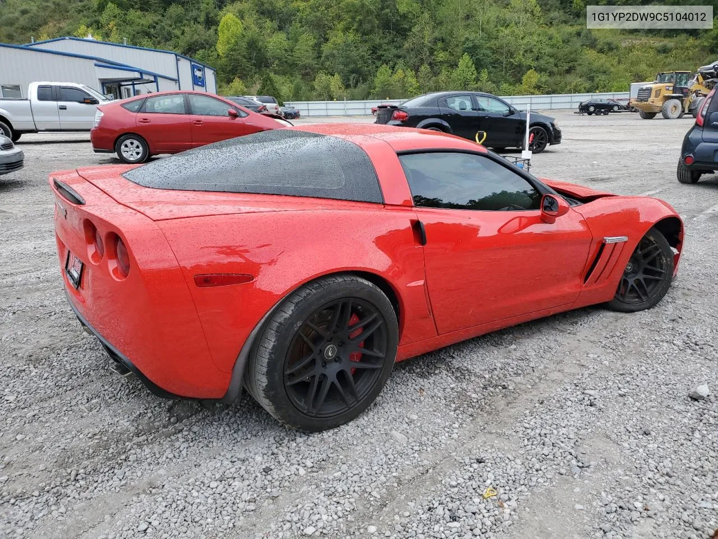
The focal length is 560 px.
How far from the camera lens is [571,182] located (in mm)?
9359

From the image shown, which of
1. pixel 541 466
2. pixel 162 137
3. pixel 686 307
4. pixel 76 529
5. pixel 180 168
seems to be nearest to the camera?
pixel 76 529

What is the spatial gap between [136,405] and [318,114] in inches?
2010

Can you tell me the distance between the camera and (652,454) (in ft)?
7.89

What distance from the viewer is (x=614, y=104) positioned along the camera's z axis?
128ft

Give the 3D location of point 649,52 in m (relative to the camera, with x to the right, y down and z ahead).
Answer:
(38.57, -28.81, 74.56)

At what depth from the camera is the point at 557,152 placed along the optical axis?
1373 centimetres

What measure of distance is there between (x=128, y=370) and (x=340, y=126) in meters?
1.89

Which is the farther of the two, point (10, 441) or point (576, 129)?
point (576, 129)

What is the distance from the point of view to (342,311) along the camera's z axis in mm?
2447

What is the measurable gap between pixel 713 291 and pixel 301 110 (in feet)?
164

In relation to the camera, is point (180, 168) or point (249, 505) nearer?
point (249, 505)

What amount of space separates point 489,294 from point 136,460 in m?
1.91

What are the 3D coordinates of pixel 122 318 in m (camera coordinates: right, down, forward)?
(-0.95, 0.19, 2.25)

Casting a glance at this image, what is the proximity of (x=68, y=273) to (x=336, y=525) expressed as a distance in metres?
1.83

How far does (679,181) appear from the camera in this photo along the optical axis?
9219mm

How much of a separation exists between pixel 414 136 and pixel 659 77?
3634 centimetres

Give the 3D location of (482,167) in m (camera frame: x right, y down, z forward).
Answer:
(0.71, -0.59, 3.22)

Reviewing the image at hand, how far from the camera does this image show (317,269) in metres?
2.31

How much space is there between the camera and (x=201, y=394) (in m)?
2.29

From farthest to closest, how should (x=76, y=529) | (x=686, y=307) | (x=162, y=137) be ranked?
(x=162, y=137)
(x=686, y=307)
(x=76, y=529)

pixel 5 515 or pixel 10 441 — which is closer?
pixel 5 515

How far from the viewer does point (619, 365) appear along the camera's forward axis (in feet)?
10.6
